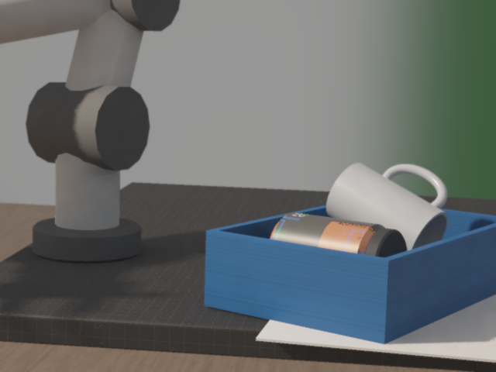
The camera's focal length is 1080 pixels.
What's the distance to the mug at <390, 203> from the camera position? Measure in millimetres.
Answer:
1093
Compare the depth of the point at <194, 273> and the point at <246, 304>; which is closer to the camera?
Answer:
point at <246, 304>
Camera distance of the point at <225, 305>? Measure in millimetres.
Answer:
1043
Please compare the point at <393, 369> and the point at <143, 203> and say which is nearer to the camera.
Answer:
point at <143, 203>
I'm checking: the point at <201, 280> further than 900 millimetres from the camera? True or false?
Answer:
true
Can you tell how far the point at <149, 291> is from the camera? Measure in millimetres.
Answer:
1117
